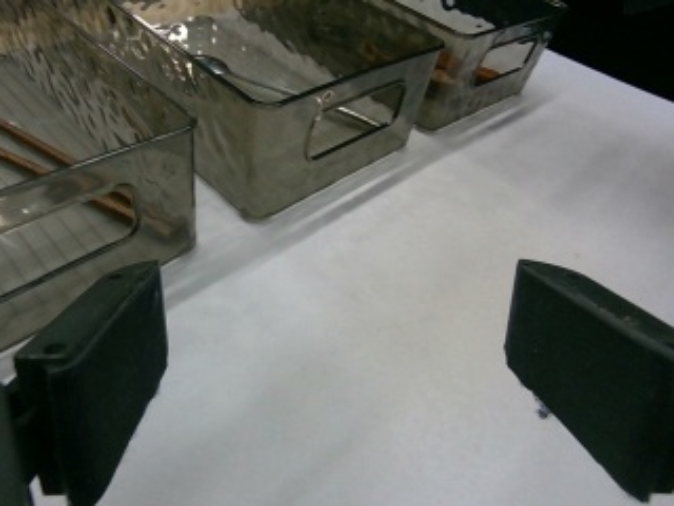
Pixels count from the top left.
From the viewpoint of this photo, pixel [548, 327] is 0.087 m away.
A string stretched from pixel [239, 426] to pixel [119, 161] would measure 0.114 m.
Pixel [243, 315] is at a depth of 0.218 m.
Of pixel [308, 243] and pixel [119, 161], the more distant from the viewpoint is pixel [308, 243].
From where the picture was taken, pixel [470, 243] is about 0.285 m away.
